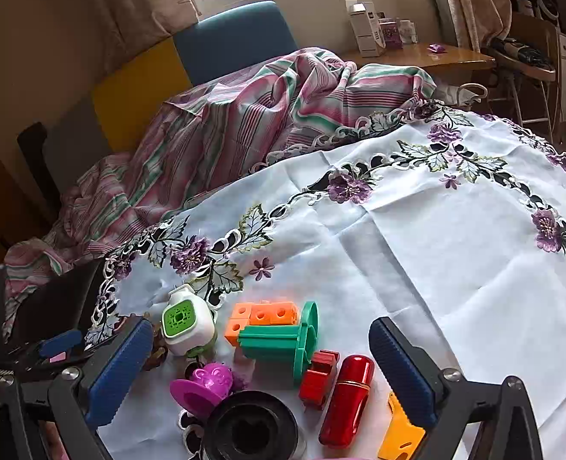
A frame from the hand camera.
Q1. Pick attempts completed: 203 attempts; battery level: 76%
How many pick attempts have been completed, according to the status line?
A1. 203 attempts

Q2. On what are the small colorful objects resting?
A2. On the white embroidered cloth

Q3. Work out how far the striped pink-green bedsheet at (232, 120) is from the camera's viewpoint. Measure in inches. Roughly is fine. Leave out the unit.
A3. 19

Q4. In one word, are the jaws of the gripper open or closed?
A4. Open

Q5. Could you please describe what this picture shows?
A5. A gripper reaches over a white cloth with floral embroidery, on which several small colorful objects are gathered, with a striped fabric and furniture behind.

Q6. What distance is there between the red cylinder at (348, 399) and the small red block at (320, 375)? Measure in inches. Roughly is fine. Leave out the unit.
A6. 1

